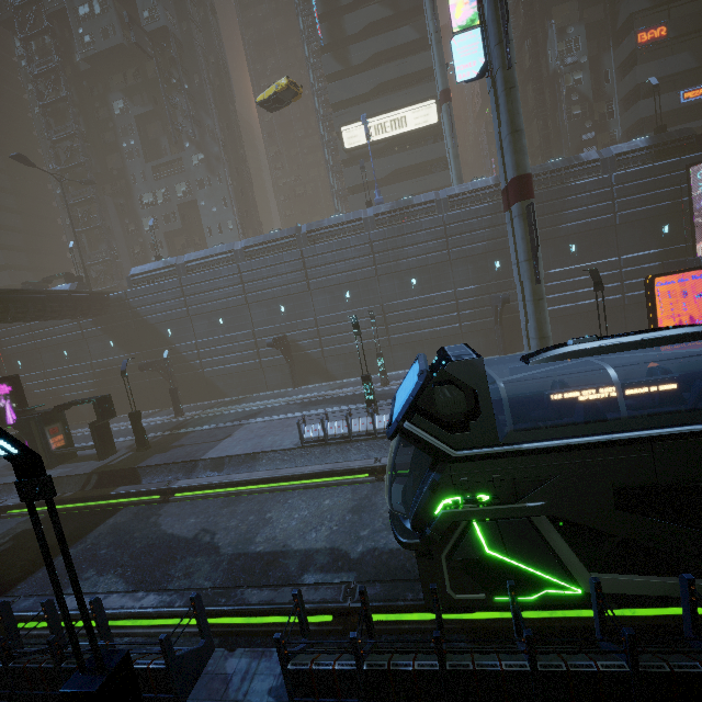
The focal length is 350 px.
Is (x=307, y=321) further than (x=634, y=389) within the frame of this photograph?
Yes

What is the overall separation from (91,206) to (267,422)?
45454 millimetres

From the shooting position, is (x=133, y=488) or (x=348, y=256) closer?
(x=133, y=488)

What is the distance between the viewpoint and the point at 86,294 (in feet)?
104

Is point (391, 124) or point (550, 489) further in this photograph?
point (391, 124)

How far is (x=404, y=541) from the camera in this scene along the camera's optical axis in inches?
252

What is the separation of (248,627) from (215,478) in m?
8.62

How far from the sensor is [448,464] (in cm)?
598

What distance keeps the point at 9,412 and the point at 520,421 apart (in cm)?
2947

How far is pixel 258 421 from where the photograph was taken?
2291 cm

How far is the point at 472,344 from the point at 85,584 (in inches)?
1062

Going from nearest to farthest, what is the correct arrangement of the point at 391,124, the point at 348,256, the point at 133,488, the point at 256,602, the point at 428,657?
1. the point at 428,657
2. the point at 256,602
3. the point at 133,488
4. the point at 348,256
5. the point at 391,124

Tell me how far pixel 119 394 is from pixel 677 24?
62.5 m

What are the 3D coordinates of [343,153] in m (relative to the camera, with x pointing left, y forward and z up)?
(0.80, 39.47, 22.26)

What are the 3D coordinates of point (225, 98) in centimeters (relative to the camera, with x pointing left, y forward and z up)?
(1763, 4928, 3550)

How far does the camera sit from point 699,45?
31406mm

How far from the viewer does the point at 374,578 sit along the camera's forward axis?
9.25 metres

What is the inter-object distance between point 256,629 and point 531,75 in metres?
49.4

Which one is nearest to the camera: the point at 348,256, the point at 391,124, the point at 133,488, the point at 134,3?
the point at 133,488

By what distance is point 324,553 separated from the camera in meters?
10.6

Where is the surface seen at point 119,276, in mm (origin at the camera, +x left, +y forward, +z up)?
(31085, 47031, 9921)

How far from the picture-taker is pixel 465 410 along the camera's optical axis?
6102 millimetres

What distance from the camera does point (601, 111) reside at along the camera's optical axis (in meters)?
35.6
